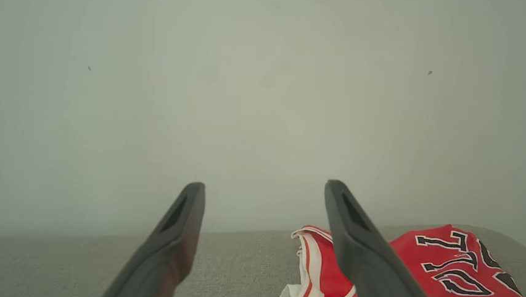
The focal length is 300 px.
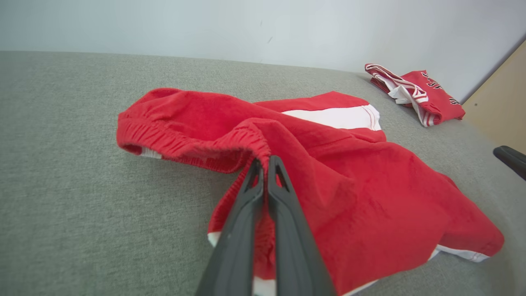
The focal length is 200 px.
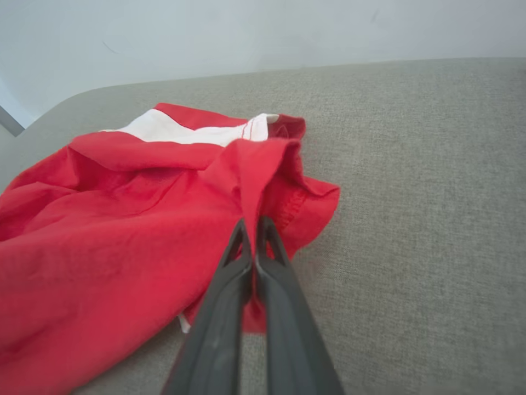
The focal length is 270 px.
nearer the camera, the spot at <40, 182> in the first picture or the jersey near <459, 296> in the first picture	The jersey near <459, 296> in the first picture
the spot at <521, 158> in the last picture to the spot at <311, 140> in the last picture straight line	13.5 centimeters
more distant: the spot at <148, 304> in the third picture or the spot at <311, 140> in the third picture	The spot at <311, 140> in the third picture
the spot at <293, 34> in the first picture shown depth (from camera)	45.1 centimeters
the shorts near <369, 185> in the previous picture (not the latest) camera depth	19.3 centimeters
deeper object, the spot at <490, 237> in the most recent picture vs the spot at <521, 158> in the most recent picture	The spot at <521, 158> in the most recent picture
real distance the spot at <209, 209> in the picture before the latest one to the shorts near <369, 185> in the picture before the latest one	15.0 centimeters
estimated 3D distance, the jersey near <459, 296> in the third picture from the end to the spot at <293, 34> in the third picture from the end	37.9 centimeters
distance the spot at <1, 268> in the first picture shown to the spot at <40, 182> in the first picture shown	25.2 centimeters
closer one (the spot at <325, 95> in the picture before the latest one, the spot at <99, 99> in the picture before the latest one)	The spot at <99, 99> in the picture before the latest one
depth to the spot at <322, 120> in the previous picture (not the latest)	22.5 centimeters
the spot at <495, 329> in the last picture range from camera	11.6 centimeters
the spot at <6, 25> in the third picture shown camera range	62.3 centimeters
